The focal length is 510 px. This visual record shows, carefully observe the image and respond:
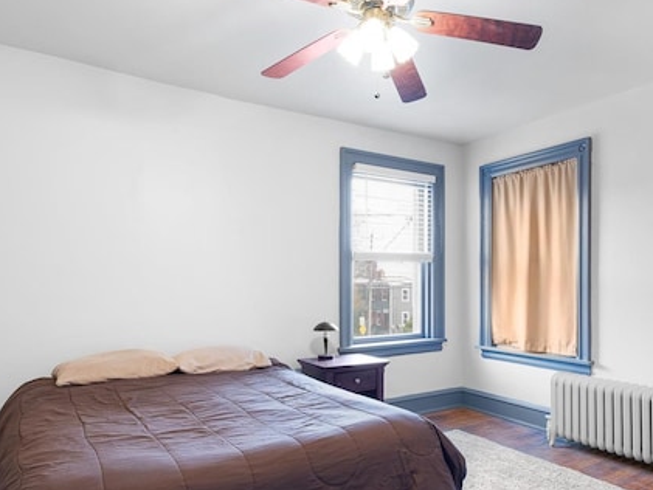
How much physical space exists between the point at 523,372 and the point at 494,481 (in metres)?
1.48

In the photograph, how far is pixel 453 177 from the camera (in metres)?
5.13

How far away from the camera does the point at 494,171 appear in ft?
15.7

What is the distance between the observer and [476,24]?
6.56ft

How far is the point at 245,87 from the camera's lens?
3.87 metres

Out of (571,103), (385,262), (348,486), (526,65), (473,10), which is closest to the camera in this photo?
(348,486)

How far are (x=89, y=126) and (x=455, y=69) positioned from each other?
243 centimetres

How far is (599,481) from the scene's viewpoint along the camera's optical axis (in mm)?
2991

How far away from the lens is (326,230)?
445 centimetres

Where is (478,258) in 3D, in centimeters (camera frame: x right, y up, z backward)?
(151, -13, -494)

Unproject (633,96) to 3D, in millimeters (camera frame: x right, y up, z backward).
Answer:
(2245, 1084, -3560)

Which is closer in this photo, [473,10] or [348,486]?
[348,486]

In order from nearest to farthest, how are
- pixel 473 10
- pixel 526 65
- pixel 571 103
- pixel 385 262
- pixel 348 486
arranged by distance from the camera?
pixel 348 486, pixel 473 10, pixel 526 65, pixel 571 103, pixel 385 262

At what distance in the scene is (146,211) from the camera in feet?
12.4

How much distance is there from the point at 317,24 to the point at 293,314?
7.41 feet

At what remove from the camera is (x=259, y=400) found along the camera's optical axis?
2.68m

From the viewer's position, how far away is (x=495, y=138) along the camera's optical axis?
481cm

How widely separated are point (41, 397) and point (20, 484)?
129cm

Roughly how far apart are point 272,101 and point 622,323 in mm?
3160

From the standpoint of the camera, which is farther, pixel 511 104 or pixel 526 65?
pixel 511 104

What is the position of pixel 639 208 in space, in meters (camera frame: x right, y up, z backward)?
(2.27, 0.27, -3.48)

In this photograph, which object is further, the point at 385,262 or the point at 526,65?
the point at 385,262

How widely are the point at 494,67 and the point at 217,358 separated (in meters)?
2.66
